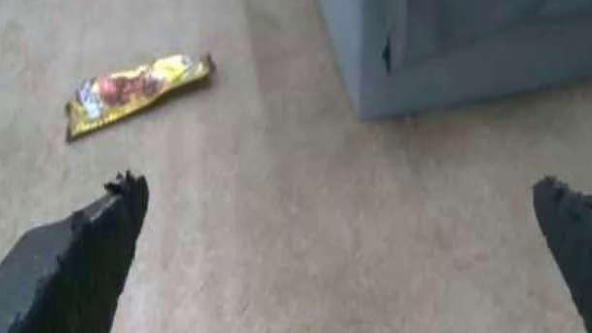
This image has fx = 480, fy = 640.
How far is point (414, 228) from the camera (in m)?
0.51
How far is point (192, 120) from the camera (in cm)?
62.4
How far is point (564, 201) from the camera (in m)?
0.11
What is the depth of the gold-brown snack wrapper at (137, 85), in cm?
61.4
